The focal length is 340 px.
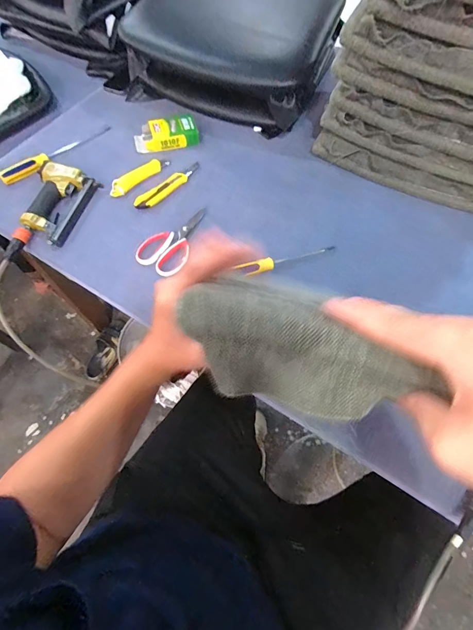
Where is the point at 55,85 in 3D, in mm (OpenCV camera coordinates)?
(-593, -754, 1100)

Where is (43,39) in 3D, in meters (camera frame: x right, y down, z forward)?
(-0.713, -1.017, 1.234)

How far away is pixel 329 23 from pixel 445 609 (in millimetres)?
1707

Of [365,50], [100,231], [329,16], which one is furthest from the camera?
[329,16]

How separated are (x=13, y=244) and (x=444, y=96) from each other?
34.58 inches

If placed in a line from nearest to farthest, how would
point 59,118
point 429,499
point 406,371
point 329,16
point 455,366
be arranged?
1. point 455,366
2. point 406,371
3. point 429,499
4. point 329,16
5. point 59,118

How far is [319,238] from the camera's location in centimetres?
70.0

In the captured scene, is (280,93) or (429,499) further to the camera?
(280,93)

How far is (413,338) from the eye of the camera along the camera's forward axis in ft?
0.63

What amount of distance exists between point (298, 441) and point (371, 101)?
0.67m

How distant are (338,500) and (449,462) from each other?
0.40 meters

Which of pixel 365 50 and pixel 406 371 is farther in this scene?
pixel 365 50

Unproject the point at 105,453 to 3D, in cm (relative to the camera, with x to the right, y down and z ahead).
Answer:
(-14.5, 15.5, 37.3)

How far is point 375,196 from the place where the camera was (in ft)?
2.45

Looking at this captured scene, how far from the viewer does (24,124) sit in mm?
931

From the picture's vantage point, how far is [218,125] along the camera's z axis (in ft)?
2.98

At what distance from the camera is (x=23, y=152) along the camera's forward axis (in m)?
0.94

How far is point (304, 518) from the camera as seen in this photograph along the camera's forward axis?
1.666ft

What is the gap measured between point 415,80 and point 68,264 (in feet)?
2.50

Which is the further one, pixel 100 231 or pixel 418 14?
pixel 100 231

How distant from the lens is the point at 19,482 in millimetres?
356

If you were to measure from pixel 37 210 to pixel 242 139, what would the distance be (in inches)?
20.90

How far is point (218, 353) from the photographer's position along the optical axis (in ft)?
0.81
